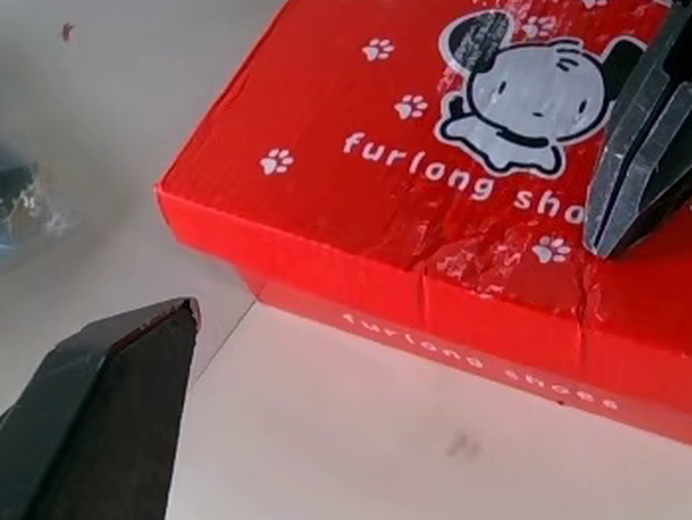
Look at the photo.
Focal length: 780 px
### How much distance separates the camera from the point at 396,505?
0.257 m

### Depth estimate for the point at 639,263, please.
0.221 m

### Please tell me whether the point at 475,121 or the point at 295,12 is farther from the camera.
the point at 295,12

### Estimate the distance between the camera and the point at 343,297.
0.274 m

### Between the point at 475,121 and the point at 639,263, what's the distance?
0.077 m

